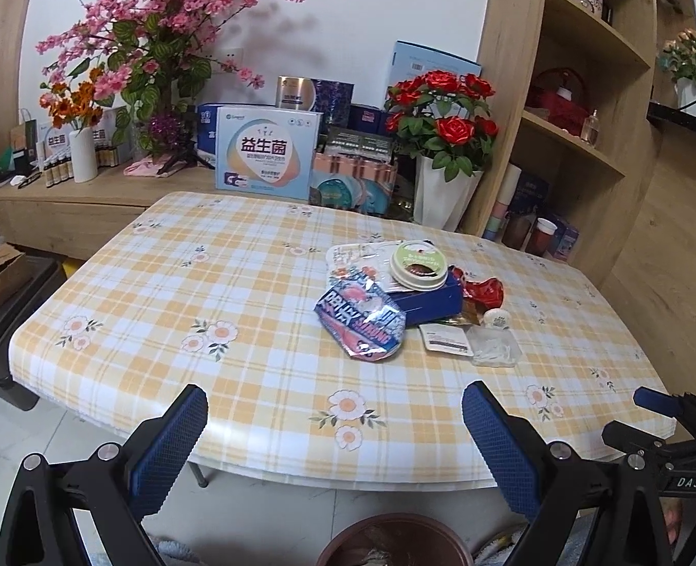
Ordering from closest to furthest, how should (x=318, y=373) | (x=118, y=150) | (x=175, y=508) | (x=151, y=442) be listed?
(x=151, y=442)
(x=318, y=373)
(x=175, y=508)
(x=118, y=150)

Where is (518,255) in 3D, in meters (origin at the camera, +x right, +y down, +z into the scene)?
(0.452, -0.075, 0.747)

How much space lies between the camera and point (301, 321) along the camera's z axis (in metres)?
0.403

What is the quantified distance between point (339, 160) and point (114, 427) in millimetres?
666

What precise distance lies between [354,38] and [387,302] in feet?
2.954

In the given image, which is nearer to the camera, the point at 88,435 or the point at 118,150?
the point at 88,435

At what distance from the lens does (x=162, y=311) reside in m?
0.363

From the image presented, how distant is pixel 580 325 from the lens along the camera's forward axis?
0.533 meters

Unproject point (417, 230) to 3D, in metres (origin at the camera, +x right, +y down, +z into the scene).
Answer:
(0.164, -0.124, 0.725)

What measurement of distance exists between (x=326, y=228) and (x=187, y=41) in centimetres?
77.4

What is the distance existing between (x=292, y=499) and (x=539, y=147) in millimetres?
1315

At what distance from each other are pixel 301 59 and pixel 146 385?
101.4 cm

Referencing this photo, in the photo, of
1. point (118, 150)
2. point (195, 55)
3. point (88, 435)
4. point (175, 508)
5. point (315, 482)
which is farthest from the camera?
point (118, 150)

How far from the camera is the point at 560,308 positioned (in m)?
0.570

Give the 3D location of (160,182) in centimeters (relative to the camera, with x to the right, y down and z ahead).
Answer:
(-57.0, -31.3, 81.2)

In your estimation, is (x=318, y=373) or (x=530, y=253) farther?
(x=530, y=253)

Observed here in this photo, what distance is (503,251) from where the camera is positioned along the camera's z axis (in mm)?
743

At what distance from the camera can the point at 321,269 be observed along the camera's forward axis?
50.8 cm

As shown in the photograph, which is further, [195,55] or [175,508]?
[195,55]

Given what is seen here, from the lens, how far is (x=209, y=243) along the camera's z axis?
51.9 centimetres

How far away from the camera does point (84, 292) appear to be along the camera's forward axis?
1.153 ft

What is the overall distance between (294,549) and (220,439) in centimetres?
50.0

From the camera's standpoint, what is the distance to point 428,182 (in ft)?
2.419
